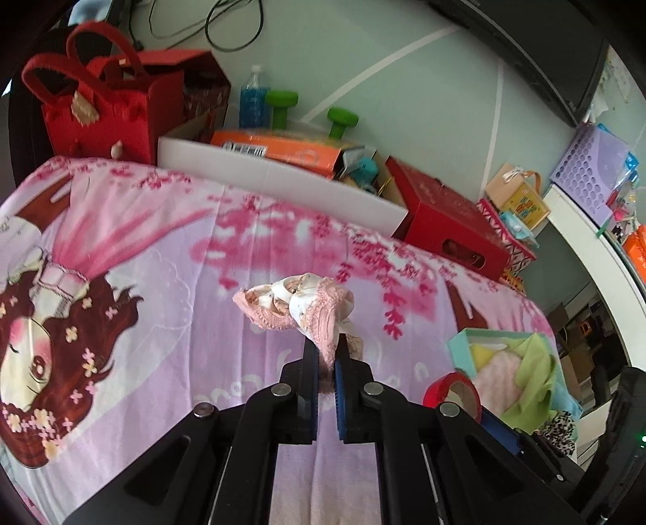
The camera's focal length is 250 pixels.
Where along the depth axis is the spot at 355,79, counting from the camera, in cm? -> 45.1 cm
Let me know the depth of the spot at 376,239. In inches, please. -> 13.7 in
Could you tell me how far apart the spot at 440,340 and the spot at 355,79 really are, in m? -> 0.583 m
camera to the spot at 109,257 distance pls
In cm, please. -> 16.9 cm
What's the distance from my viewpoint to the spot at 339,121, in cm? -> 48.3 cm
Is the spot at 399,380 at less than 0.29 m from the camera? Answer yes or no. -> yes
